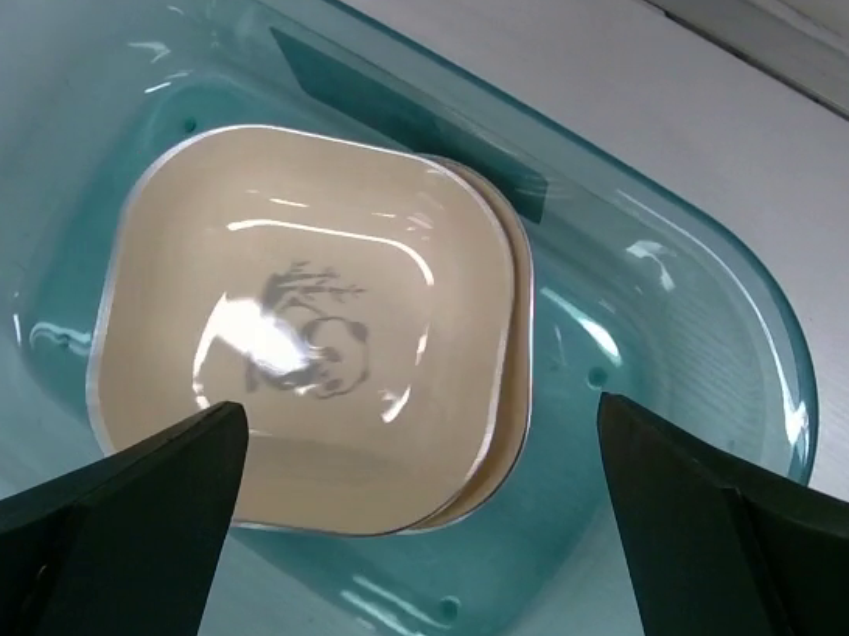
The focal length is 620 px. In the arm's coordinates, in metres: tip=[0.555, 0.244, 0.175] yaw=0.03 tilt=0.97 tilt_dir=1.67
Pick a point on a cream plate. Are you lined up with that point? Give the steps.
Cream plate: pixel (321, 282)
Where the gripper would land, going straight down: (456, 402)
Error right in the picture ≈ -0.056 m
Error up in the picture ≈ 0.050 m
Picture right, in the arm's axes = (cos(yaw), sin(yaw)) = (cos(0.03), sin(0.03)) = (1.000, 0.030)
Picture up, in the arm's axes = (-sin(yaw), cos(yaw)) = (-0.030, 1.000)
Move = error right × picture right + error up × picture up = -0.056 × (1.000, 0.030) + 0.050 × (-0.030, 1.000) = (-0.058, 0.048) m
Target = tip + move = (0.555, 0.244) + (-0.058, 0.048) = (0.497, 0.292) m
Distance to move = √((-0.058)² + 0.048²) = 0.075 m
Lined up (within 0.02 m)? 0.075 ≥ 0.02, so no
